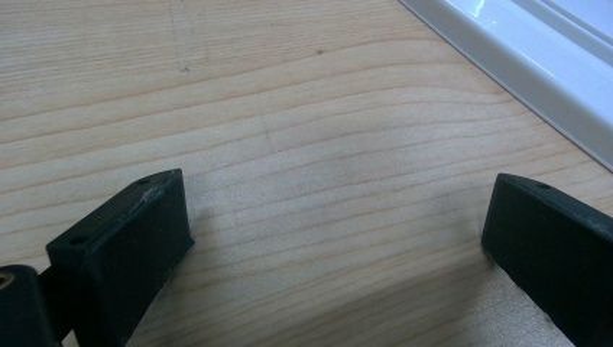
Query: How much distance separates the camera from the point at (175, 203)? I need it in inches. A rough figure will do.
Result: Approximately 3 in.
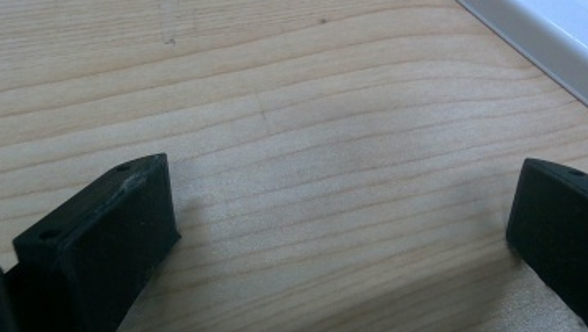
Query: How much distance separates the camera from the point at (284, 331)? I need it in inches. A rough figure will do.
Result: Approximately 3 in.
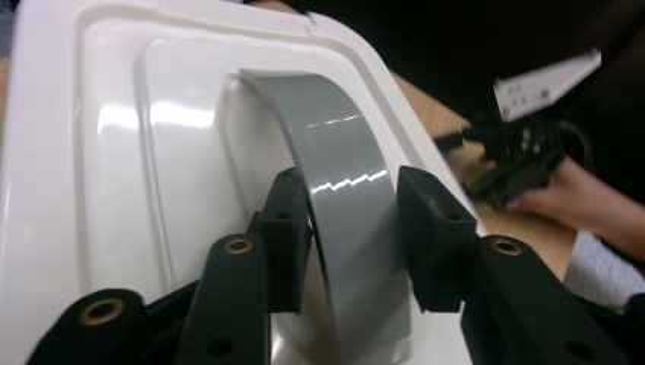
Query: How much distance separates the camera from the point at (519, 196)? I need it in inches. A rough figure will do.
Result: Approximately 14 in.
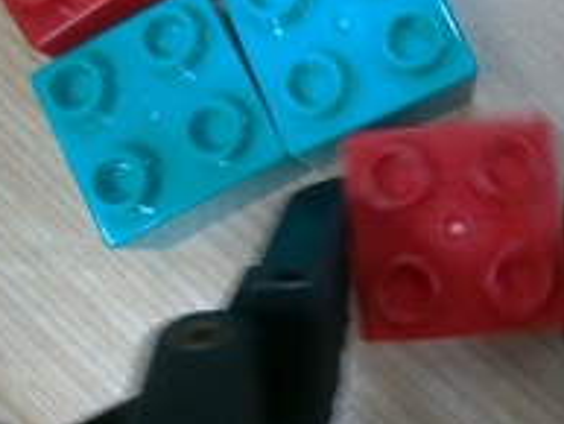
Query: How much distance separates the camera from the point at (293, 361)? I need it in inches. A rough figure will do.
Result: Approximately 3 in.
